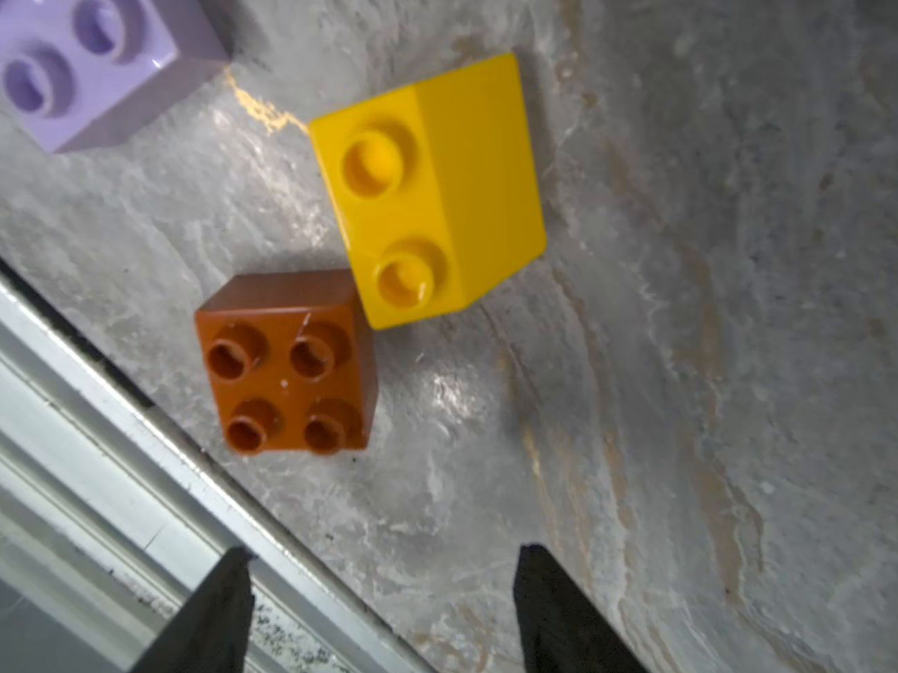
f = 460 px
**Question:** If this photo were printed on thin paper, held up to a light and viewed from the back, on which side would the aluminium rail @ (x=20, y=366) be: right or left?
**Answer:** right

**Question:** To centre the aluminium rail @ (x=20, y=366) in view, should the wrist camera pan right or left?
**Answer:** left

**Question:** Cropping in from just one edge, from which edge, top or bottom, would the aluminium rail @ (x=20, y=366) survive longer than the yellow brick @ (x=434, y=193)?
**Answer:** top

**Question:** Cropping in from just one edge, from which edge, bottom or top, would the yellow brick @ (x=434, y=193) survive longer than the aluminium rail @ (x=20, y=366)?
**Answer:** bottom

